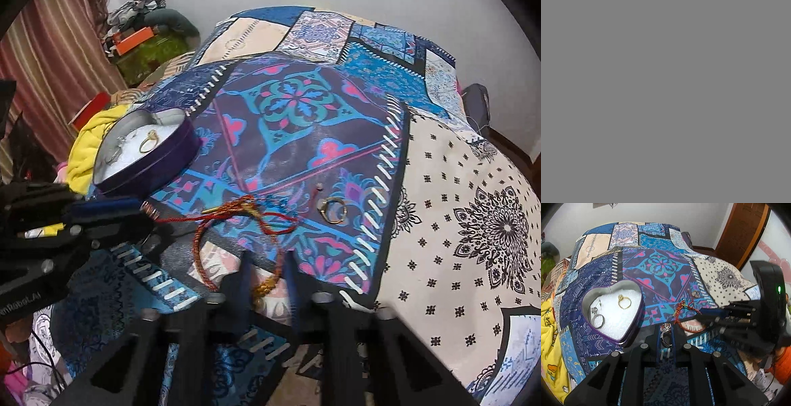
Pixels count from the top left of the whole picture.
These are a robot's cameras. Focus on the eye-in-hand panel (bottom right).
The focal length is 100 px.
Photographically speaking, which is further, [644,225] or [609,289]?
[644,225]

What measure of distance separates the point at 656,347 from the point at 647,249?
10.32 inches

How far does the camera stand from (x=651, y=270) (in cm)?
20.6

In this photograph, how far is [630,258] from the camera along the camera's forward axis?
0.205 m

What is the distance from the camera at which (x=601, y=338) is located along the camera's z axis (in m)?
0.113

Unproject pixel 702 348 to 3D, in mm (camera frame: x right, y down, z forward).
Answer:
(59, 74, 137)

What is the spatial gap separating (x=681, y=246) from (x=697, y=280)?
443mm

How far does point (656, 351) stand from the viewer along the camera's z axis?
2.89 inches

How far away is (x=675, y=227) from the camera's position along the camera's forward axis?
1.909 ft

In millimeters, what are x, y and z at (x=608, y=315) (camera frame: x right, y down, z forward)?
(-81, 17, 116)

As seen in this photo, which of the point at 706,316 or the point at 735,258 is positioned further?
the point at 735,258

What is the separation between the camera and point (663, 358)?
115 mm

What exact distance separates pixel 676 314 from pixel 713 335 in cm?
8.2

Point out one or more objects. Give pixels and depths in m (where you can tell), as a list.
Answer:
- gold ring (624,301)
- wooden door (742,231)
- heart-shaped purple tin (587,317): 0.098 m
- yellow blanket (549,328)
- silver band (598,321)

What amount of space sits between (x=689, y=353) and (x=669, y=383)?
2.75 inches

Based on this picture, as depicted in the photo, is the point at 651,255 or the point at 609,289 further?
the point at 651,255

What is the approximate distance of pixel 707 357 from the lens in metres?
0.066

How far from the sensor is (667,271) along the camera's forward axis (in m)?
0.213
